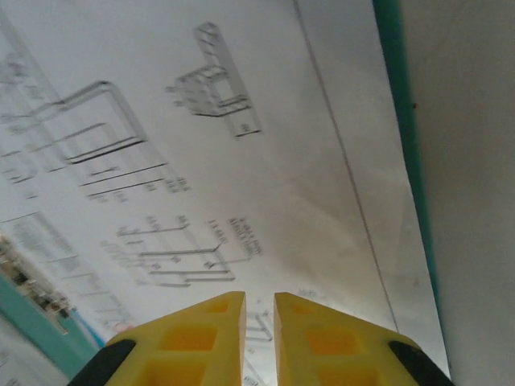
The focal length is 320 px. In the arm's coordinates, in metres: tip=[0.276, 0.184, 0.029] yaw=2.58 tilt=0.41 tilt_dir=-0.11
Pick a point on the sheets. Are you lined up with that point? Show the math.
Sheets: pixel (201, 161)
Going straight down, the gripper lands at: (274, 274)
Gap right in the picture ≈ -0.022 m
Gap up in the picture ≈ 0.039 m
Picture right, in the arm's axes = (cos(yaw), sin(yaw)) = (cos(2.58), sin(2.58)) = (-0.846, 0.533)
Picture up, in the arm's axes = (-sin(yaw), cos(yaw)) = (-0.533, -0.846)
Move = gap right * picture right + gap up * picture up = -0.022 * (-0.846, 0.533) + 0.039 * (-0.533, -0.846) = (-0.002, -0.045) m
New position = tip + move = (0.276, 0.184) + (-0.002, -0.045) = (0.274, 0.139) m
Distance to move = sqrt((-0.002)^2 + (-0.045)^2) = 0.045 m
Lined up (within 0.02 m)? 0.045 >= 0.02, so no
